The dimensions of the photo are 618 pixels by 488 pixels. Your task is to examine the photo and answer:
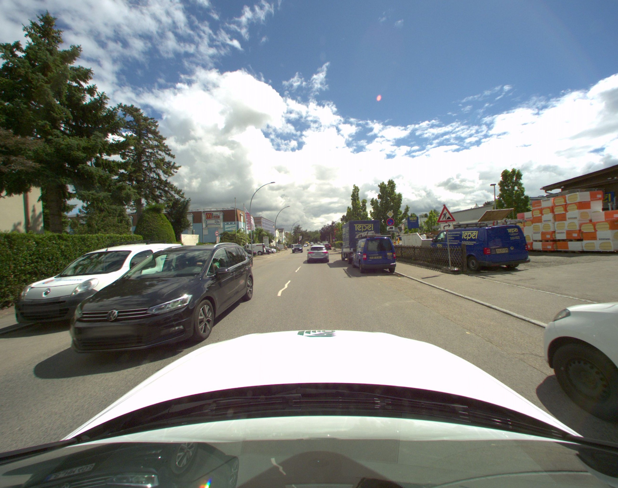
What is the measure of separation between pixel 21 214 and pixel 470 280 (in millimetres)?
24265

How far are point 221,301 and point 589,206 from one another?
18274mm

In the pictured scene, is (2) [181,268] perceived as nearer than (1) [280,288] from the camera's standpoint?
Yes

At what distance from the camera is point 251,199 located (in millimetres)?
31320

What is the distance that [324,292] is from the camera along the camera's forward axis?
7.24 m

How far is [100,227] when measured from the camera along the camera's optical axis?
31321mm

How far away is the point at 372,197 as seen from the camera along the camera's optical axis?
3196cm

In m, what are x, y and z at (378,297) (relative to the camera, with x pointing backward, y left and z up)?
(-6.36, -1.79, -1.50)

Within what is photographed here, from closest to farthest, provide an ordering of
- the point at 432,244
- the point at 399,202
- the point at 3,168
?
1. the point at 3,168
2. the point at 432,244
3. the point at 399,202

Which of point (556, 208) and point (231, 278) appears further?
point (556, 208)

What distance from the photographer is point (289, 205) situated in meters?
50.7

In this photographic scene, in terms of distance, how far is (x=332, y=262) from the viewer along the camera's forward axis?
1872cm

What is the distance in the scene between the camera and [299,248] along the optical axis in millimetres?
43959

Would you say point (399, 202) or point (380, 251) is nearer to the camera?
point (380, 251)

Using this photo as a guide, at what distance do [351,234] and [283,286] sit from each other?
28.2ft

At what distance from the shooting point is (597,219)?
11854 millimetres

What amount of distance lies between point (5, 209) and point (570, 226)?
31.9 meters

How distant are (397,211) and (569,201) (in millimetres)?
17330

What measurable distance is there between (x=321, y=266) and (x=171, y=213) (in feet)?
40.5

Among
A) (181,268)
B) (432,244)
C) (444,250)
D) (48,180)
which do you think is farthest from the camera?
(432,244)

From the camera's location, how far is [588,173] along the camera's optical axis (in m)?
16.7

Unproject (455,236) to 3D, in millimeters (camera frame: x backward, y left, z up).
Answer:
(-11557, -7109, 325)

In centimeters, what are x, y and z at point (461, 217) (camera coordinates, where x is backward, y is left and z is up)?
(-6621, -4237, 697)
